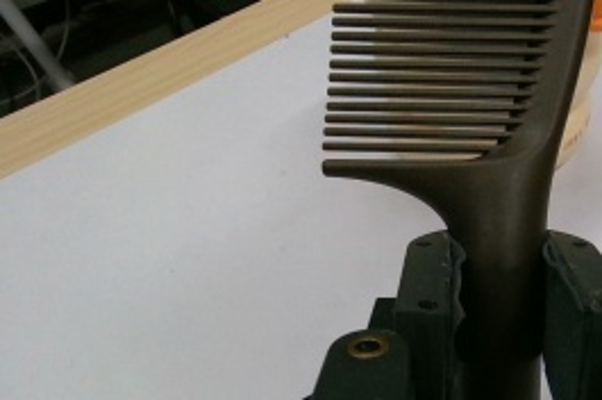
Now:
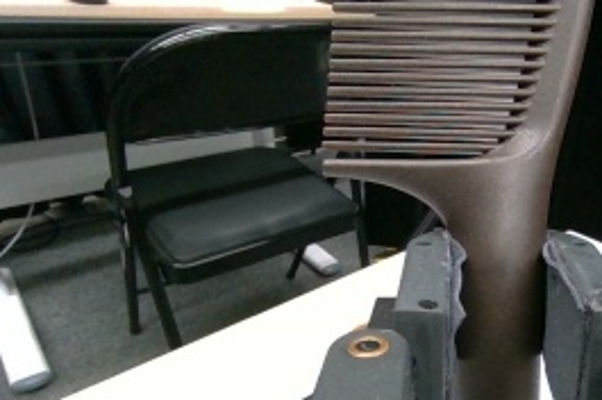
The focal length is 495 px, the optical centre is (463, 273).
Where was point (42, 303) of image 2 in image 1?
hidden
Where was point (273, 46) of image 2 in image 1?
out of view
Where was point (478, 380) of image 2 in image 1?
moved
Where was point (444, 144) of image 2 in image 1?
moved
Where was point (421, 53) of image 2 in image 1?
moved
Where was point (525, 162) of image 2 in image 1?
moved
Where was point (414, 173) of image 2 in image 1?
moved
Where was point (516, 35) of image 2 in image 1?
moved
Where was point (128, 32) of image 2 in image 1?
out of view
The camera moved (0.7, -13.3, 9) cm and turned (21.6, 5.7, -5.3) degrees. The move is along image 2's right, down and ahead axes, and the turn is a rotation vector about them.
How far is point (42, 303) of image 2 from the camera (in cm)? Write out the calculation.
In image 1: hidden, so can't triangulate
Estimated depth ≈ 129.5 cm
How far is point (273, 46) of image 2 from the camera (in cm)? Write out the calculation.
In image 1: out of view, so can't triangulate
Estimated depth ≈ 72.0 cm
